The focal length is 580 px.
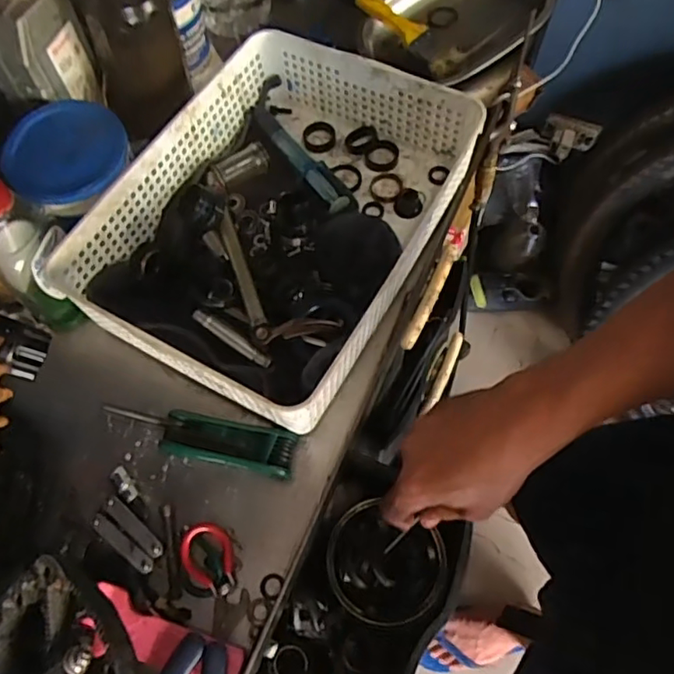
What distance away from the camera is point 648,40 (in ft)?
3.45

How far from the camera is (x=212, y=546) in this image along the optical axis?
43.4cm

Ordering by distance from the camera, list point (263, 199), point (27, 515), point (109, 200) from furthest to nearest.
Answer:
point (263, 199) > point (109, 200) > point (27, 515)

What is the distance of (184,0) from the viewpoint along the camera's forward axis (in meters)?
0.58

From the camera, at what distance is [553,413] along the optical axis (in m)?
0.37

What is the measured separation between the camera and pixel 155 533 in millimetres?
436

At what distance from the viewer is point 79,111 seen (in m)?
0.50

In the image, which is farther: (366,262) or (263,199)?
(263,199)

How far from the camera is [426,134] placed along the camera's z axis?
56.5 cm

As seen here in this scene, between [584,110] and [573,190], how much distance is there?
6.53 inches

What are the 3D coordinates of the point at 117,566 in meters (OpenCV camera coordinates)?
(-0.163, 0.170, 0.429)

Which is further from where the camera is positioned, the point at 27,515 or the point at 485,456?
the point at 27,515

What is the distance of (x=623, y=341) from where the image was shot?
36.3 centimetres

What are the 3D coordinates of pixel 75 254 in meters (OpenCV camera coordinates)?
(-0.211, -0.066, 0.469)

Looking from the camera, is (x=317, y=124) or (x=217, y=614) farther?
(x=317, y=124)

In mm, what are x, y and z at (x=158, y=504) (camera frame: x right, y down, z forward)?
(-138, 130, 448)

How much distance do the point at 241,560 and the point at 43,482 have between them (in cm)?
17.1

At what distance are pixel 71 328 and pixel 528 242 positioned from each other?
96.0cm

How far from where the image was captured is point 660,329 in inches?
13.95

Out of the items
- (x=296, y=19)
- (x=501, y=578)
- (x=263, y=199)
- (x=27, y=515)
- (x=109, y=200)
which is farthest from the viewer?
(x=501, y=578)

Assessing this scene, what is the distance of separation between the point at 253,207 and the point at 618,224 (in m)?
0.82

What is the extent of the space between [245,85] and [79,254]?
0.794 ft

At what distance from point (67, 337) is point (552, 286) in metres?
1.13
